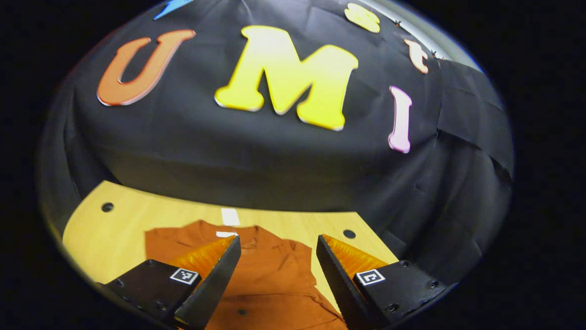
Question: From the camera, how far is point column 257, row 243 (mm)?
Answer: approximately 355 mm

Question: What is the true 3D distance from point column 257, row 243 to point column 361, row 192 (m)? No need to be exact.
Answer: approximately 0.48 m

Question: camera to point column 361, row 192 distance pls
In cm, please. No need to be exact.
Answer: approximately 62 cm

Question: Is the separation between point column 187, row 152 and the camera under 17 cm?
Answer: no

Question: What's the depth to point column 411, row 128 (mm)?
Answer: approximately 554 mm

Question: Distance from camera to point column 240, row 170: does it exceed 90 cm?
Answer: no

